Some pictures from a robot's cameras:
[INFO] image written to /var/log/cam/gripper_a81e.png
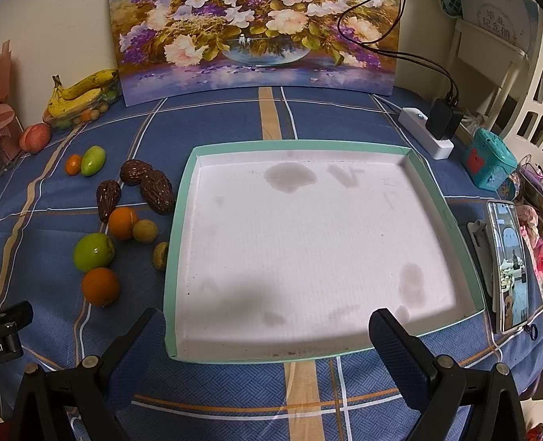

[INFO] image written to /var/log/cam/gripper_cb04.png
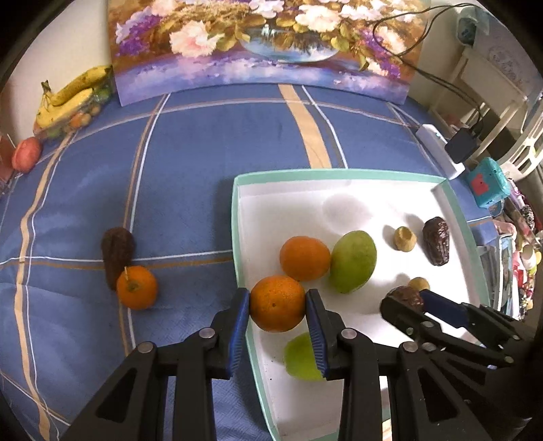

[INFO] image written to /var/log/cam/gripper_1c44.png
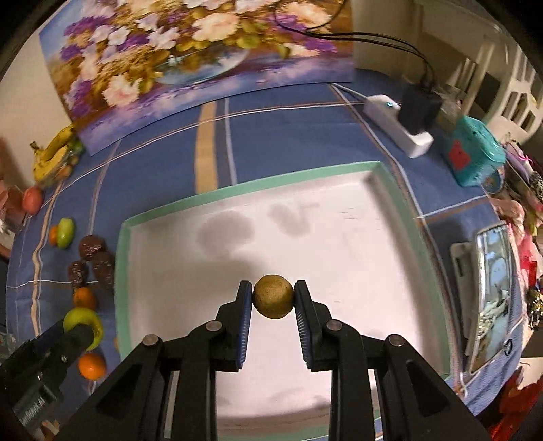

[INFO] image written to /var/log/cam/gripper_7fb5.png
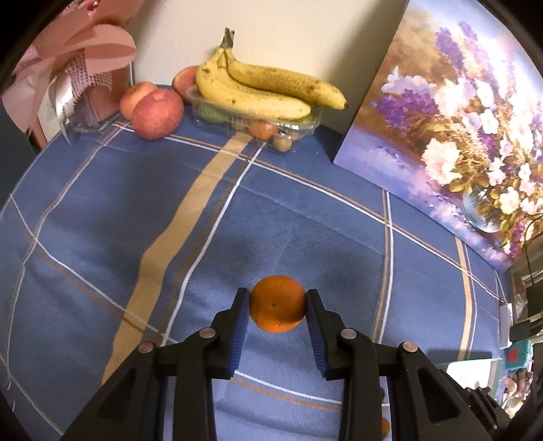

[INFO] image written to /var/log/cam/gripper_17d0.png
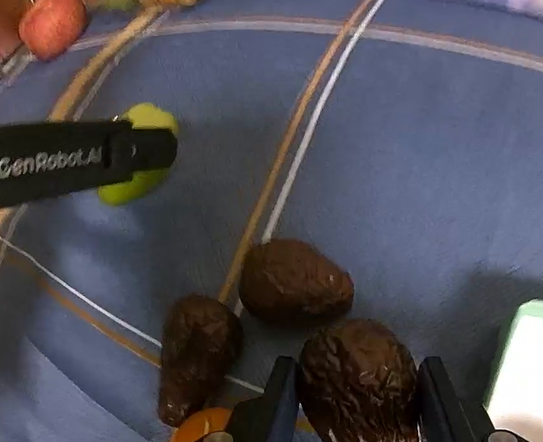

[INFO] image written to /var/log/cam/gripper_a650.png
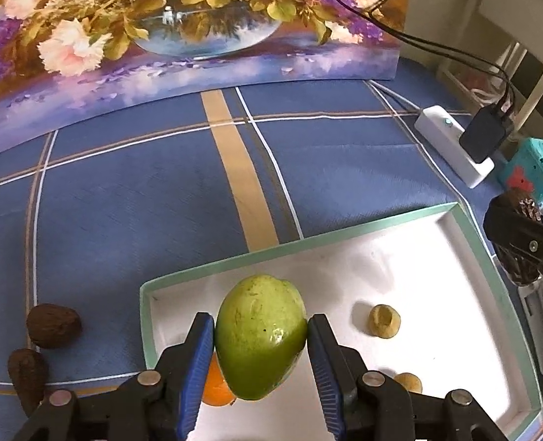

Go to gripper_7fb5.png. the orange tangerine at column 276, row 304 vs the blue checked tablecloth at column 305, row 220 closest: the orange tangerine
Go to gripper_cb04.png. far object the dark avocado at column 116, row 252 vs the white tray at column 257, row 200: the white tray
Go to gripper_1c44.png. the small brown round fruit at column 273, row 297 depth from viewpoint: 108mm
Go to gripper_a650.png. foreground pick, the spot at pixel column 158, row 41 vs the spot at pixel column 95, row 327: the spot at pixel column 95, row 327
